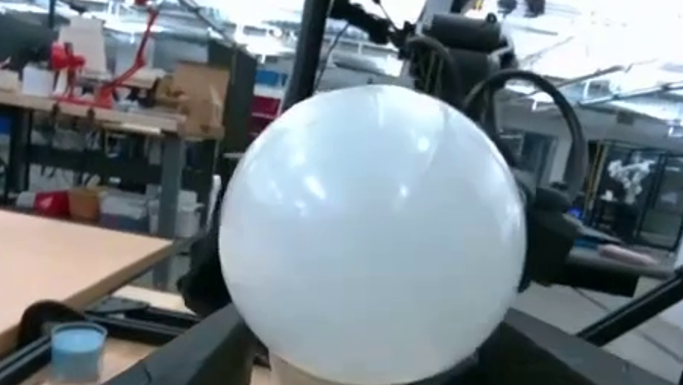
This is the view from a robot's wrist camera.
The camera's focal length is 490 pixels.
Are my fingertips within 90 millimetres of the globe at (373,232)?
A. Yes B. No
A. Yes
